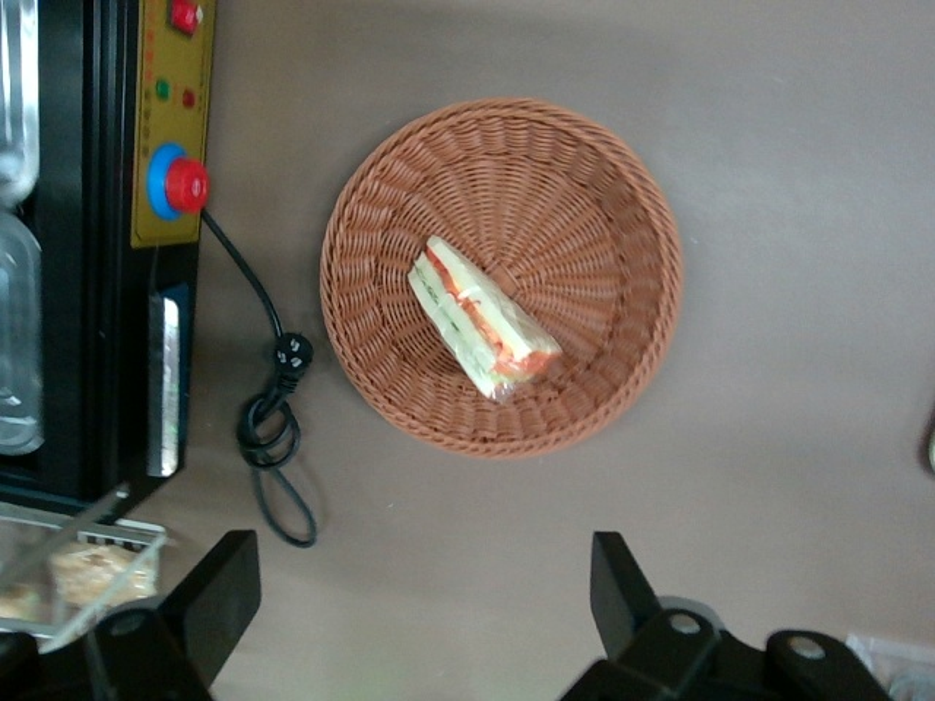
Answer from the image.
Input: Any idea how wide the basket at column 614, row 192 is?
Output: 29.0 centimeters
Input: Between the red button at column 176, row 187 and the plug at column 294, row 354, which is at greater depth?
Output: the plug
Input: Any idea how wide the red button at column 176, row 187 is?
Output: 3.3 centimeters
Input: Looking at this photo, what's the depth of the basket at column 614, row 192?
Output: 45.4 centimeters
